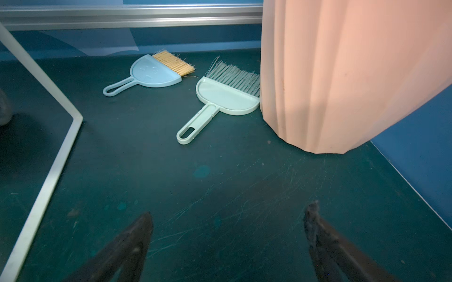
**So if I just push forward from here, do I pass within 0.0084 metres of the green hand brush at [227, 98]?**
no

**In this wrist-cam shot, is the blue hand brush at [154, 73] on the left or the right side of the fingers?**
left

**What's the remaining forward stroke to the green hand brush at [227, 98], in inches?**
7.8 inches

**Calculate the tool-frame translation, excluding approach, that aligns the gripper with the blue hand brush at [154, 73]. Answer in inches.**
left by 5.5 inches / up by 2.0 inches

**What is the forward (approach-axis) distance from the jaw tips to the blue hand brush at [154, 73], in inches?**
10.1 inches

